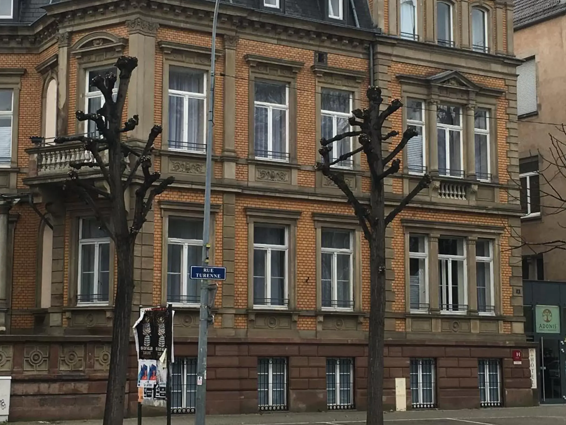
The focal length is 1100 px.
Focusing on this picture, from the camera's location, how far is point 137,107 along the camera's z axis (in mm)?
26885

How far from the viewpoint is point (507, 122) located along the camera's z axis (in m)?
33.4

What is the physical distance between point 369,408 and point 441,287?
35.1 feet

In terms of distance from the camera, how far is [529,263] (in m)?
41.9

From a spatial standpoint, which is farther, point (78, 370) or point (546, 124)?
point (546, 124)

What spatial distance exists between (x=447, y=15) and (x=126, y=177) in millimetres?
11972

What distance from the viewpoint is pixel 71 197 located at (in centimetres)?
2747

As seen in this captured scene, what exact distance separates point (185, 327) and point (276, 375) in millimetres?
2993

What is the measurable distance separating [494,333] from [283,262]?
7.09 m

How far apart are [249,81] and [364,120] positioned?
24.2 feet

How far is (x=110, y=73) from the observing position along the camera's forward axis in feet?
90.0

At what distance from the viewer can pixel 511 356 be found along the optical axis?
32.2 metres

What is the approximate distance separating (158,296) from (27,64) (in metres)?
7.81

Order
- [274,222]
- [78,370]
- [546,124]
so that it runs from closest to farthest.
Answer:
[78,370], [274,222], [546,124]

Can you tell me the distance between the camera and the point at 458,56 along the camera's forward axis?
32452 mm

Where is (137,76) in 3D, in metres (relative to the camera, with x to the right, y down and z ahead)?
(-3.61, -3.37, 27.07)

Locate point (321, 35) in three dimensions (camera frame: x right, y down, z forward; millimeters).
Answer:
(1076, -4903, 30350)

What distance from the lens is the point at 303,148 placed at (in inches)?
1173

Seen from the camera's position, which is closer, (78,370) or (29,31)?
(78,370)

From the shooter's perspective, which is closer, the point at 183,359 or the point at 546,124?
the point at 183,359

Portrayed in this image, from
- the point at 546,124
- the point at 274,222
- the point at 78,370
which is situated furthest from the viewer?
the point at 546,124

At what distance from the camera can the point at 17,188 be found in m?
29.2

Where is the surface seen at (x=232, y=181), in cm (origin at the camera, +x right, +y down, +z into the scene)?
(-132, -80, 2824)
